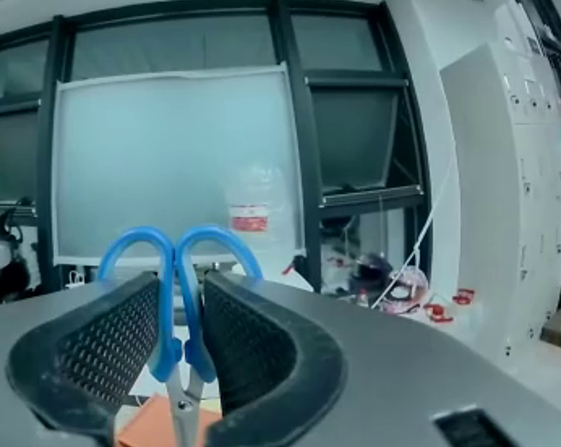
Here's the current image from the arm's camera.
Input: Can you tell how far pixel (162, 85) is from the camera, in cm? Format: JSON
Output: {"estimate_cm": 123.8}
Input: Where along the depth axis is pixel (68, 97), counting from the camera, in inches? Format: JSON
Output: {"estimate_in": 41.0}
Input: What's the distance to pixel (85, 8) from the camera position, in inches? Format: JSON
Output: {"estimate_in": 34.1}
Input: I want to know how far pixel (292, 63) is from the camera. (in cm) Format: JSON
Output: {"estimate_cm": 137.0}
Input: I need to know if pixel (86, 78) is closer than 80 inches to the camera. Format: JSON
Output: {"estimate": true}
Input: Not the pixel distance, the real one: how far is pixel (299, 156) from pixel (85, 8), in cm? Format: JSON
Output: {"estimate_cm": 181.9}
